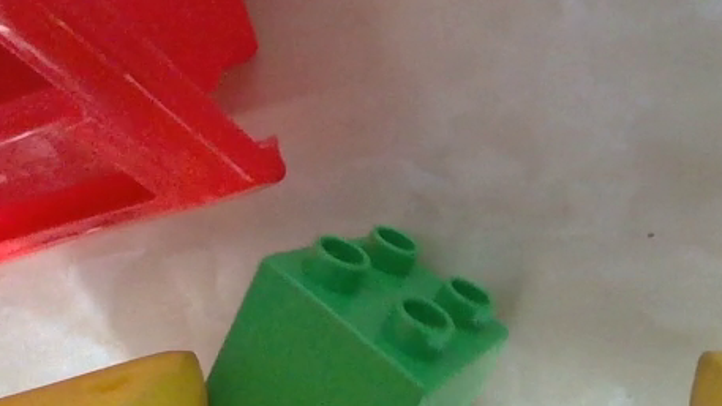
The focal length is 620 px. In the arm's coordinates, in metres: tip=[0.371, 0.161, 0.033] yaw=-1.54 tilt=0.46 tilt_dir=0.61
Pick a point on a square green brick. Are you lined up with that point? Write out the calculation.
Square green brick: pixel (351, 395)
Spot straight below the gripper: (450, 383)
Gap right in the picture: about -0.010 m
Gap up in the picture: about 0.002 m
Picture right, in the arm's axes = (cos(yaw), sin(yaw)) = (cos(-1.54), sin(-1.54)) = (0.031, -1.000)
Picture up, in the arm's axes = (-sin(yaw), cos(yaw)) = (1.000, 0.031)
Move = gap right * picture right + gap up * picture up = -0.010 * (0.031, -1.000) + 0.002 * (1.000, 0.031) = (0.002, 0.010) m
Target = tip + move = (0.371, 0.161) + (0.002, 0.010) = (0.373, 0.171) m
Length of the move = sqrt(0.002^2 + 0.010^2) = 0.010 m
Lined up (within 0.02 m)? 0.010 < 0.02, so yes
